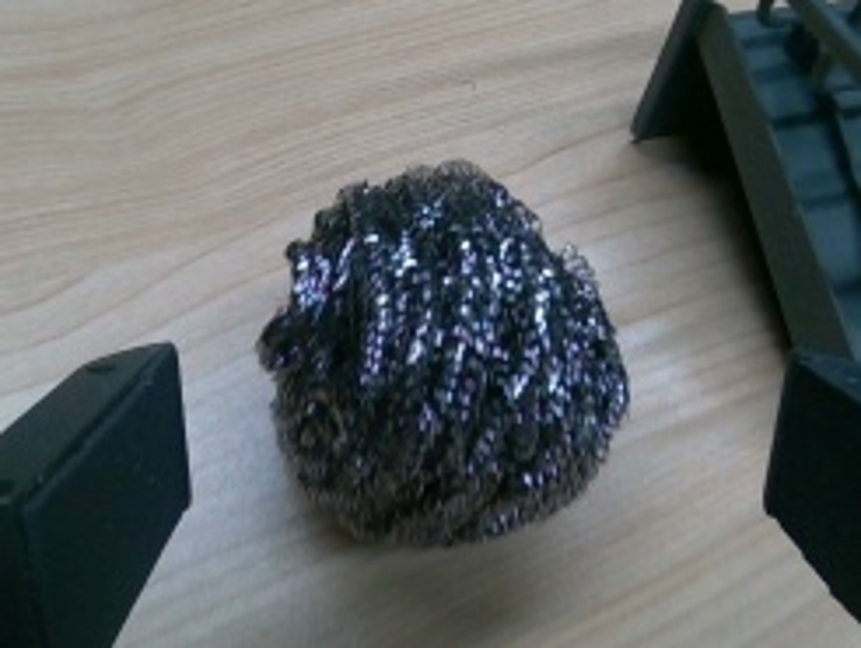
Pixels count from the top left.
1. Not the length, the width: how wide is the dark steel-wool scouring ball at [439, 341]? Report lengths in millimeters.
The dark steel-wool scouring ball at [439, 341]: about 52 mm.
